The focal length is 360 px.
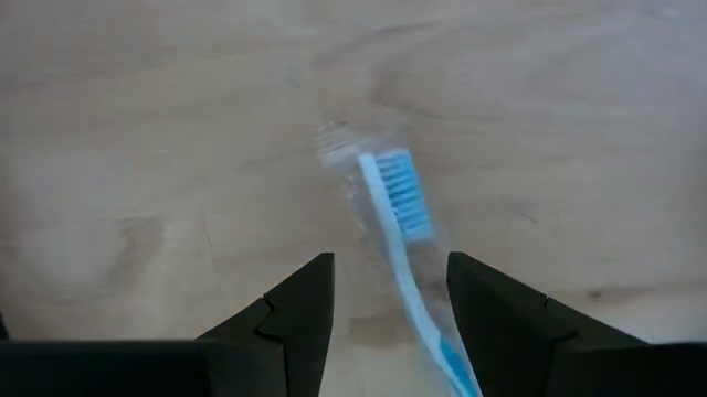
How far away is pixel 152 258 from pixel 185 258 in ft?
0.04

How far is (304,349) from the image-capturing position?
0.234 ft

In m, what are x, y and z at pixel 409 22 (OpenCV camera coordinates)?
(0.016, -0.055, 0.109)

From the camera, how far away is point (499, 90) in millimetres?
112

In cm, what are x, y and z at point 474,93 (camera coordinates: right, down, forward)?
(3.7, -3.4, 11.3)

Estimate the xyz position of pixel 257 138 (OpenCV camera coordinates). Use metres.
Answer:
(-0.033, -0.021, 0.119)

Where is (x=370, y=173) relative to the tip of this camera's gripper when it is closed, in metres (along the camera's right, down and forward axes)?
(-0.005, -0.029, 0.010)

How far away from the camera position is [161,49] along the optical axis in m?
0.11

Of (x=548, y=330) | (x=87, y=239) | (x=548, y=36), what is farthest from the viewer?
(x=87, y=239)

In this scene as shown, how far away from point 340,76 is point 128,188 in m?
0.08

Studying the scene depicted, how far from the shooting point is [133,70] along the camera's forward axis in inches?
4.56

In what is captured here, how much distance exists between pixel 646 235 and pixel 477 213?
58 millimetres

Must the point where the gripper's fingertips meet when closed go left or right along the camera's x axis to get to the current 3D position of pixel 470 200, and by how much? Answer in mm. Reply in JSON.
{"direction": "right", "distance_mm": 28}

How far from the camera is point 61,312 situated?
13.7 cm

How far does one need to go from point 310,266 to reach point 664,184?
0.12 metres

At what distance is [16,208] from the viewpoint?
0.13 m

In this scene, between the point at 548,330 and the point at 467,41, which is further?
the point at 467,41

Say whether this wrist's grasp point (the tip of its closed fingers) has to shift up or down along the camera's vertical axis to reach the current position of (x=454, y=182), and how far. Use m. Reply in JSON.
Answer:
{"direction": "up", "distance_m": 0.026}

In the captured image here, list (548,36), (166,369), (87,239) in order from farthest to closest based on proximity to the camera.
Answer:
(87,239) > (548,36) > (166,369)

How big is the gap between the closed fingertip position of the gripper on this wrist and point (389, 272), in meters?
0.02

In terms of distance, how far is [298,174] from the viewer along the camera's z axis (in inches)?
4.76

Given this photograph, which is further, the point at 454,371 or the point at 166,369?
the point at 454,371

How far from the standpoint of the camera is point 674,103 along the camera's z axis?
111 millimetres

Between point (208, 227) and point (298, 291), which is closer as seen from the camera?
point (298, 291)

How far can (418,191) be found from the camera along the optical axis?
120mm

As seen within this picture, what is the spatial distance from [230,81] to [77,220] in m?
0.08
